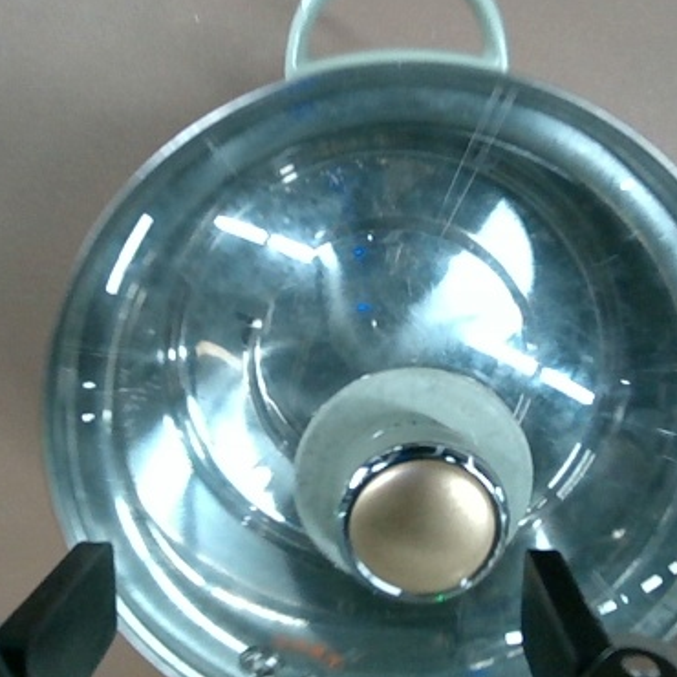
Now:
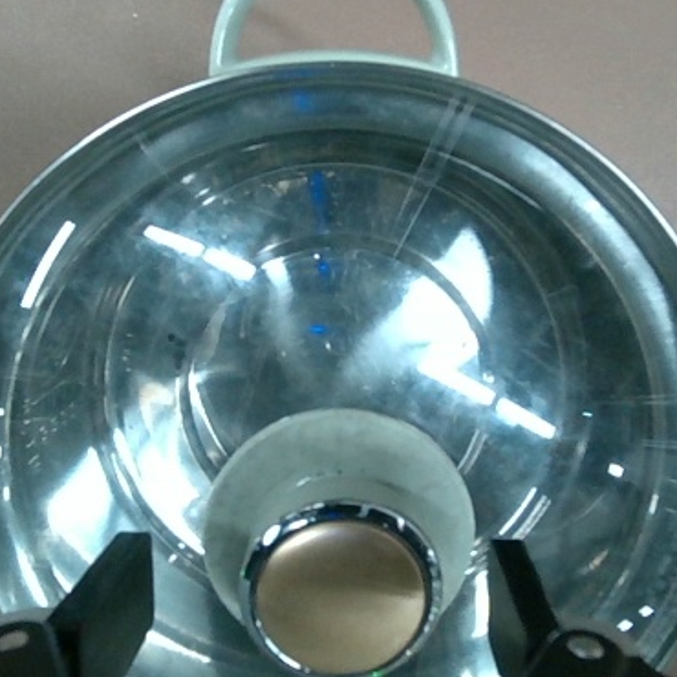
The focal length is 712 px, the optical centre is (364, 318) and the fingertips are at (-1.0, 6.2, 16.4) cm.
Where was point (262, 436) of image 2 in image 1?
[345, 392]
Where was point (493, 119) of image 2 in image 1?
[541, 108]
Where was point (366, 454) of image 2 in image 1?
[437, 406]
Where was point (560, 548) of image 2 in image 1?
[599, 505]
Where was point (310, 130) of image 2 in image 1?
[373, 123]
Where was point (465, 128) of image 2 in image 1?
[518, 118]
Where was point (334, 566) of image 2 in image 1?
[416, 498]
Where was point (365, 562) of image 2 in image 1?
[442, 495]
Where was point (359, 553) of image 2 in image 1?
[437, 487]
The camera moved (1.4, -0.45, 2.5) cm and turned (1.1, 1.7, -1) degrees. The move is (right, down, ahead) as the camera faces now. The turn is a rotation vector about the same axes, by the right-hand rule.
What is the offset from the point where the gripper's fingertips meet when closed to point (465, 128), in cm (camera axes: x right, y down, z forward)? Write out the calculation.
In image 1: (518, 118)
Lens distortion: small
Without the rotation = (518, 118) rotated by (-1.1, -1.7, 1) degrees = (499, 136)
Parallax in x = 499 - 465 = 34 px
Pixels from centre = 499 - 364 = 135 px
Depth = (focal length · move right - pixels from centre · move ahead) / parallax = (712 · 1.4 - 135 · 2.5) / 34 = (996.8 - 337.5) / 34 = 659.3 / 34 = 19.4 cm
Right of the camera = (x - centre x) · depth / focal length = (465 - 364) · 19.4 / 712 = 2.8 cm
Down from the camera = (y - centre y) · depth / focal length = (128 - 318) · 19.4 / 712 = -5.2 cm
Offset = (right, down, depth) - fingertips = (2.8, -5.2, 19.4) - (-1.0, 6.2, 16.4) = (3.8, -11.4, 3.0) cm
Between the fingers? no
